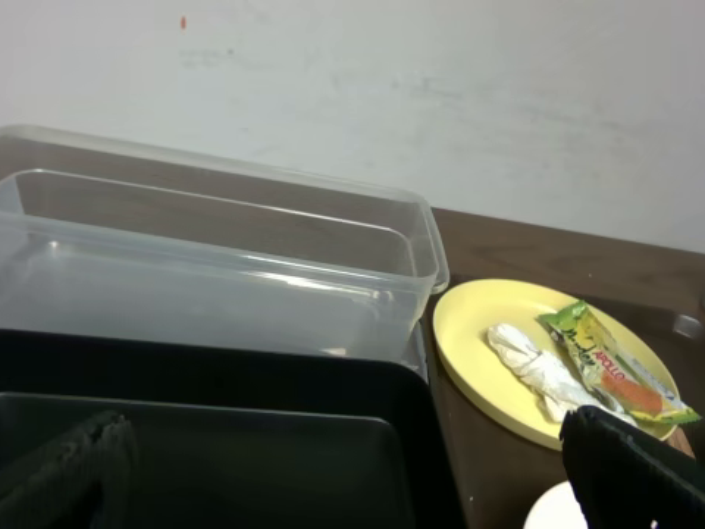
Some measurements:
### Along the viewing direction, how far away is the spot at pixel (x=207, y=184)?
Close to 379 mm.

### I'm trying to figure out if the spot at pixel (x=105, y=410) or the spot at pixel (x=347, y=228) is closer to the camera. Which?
The spot at pixel (x=105, y=410) is nearer the lens.

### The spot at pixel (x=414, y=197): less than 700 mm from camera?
Yep

